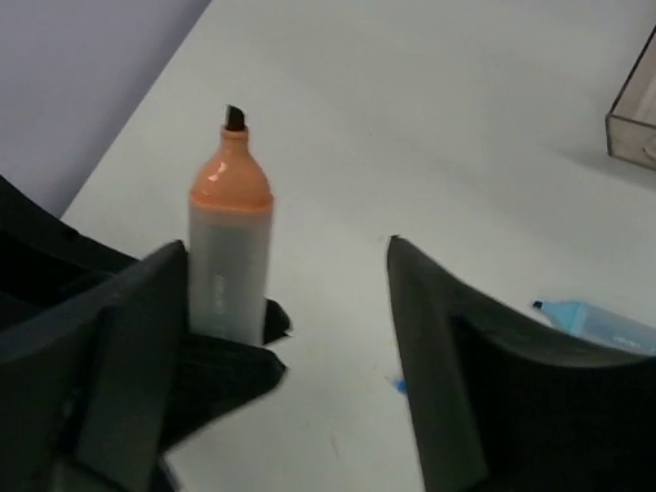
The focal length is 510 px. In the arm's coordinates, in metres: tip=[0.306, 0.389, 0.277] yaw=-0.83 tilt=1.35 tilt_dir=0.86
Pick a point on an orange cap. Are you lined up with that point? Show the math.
Orange cap: at (230, 183)
Where the gripper would land if lowered straight down: (288, 252)
Error right in the image ≈ -0.001 m
Error up in the image ≈ 0.011 m
Image right, in the arm's axes = (cos(yaw), sin(yaw)) = (cos(-0.83), sin(-0.83)) = (0.675, -0.738)
Image up, in the arm's axes = (-sin(yaw), cos(yaw)) = (0.738, 0.675)
Move = error right * image right + error up * image up = -0.001 * (0.675, -0.738) + 0.011 * (0.738, 0.675) = (0.007, 0.008) m
New position = tip + move = (0.306, 0.389) + (0.007, 0.008) = (0.313, 0.397) m
Distance to move = sqrt(0.007^2 + 0.008^2) = 0.011 m
Lined up (within 0.02 m)? 0.011 < 0.02, so yes
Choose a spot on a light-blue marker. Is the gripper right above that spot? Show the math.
Light-blue marker: at (584, 321)
Where the gripper would land if lowered straight down: (288, 252)
Error right in the image ≈ 0.073 m
Error up in the image ≈ 0.010 m, ignoring height (the point only appears below the landing spot because of the viewpoint)
Image right, in the arm's axes = (cos(yaw), sin(yaw)) = (cos(-0.83), sin(-0.83)) = (0.675, -0.738)
Image up, in the arm's axes = (-sin(yaw), cos(yaw)) = (0.738, 0.675)
Move = error right * image right + error up * image up = 0.073 * (0.675, -0.738) + 0.010 * (0.738, 0.675) = (0.057, -0.047) m
New position = tip + move = (0.306, 0.389) + (0.057, -0.047) = (0.363, 0.342) m
Distance to move = sqrt(0.057^2 + (-0.047)^2) = 0.074 m
Lined up (within 0.02 m)? 0.074 >= 0.02, so no
